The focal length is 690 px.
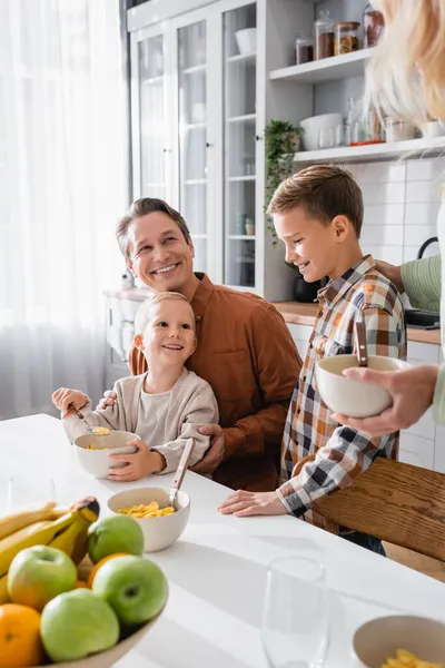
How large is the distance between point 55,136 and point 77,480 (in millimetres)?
3023

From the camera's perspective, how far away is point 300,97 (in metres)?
3.58

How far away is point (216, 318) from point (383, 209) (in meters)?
1.93

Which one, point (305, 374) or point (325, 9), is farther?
point (325, 9)

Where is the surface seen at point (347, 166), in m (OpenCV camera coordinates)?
(0.63, -0.85, 3.52)

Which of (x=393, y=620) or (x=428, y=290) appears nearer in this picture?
(x=393, y=620)

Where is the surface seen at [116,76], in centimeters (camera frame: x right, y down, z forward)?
(-64, -156, 421)

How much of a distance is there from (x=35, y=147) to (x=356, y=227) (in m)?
2.87

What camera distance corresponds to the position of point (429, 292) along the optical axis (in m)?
1.51

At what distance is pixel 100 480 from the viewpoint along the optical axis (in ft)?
4.62

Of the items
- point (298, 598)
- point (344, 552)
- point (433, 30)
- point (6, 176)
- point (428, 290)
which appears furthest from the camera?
point (6, 176)

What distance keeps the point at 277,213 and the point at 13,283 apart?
2752 mm

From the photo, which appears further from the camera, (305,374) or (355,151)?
(355,151)

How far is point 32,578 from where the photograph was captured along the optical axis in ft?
2.22

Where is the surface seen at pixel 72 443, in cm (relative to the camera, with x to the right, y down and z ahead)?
(-32, 24, 150)

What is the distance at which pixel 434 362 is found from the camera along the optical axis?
8.67ft

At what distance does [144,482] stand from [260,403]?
49 cm

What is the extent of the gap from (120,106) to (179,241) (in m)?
2.78

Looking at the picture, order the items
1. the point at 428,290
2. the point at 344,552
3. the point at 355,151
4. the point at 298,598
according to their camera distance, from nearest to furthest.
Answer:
1. the point at 298,598
2. the point at 344,552
3. the point at 428,290
4. the point at 355,151

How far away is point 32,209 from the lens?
156 inches

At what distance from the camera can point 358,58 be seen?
3.07 m

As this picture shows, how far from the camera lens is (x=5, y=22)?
3746mm

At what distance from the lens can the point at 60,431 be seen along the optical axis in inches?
69.3
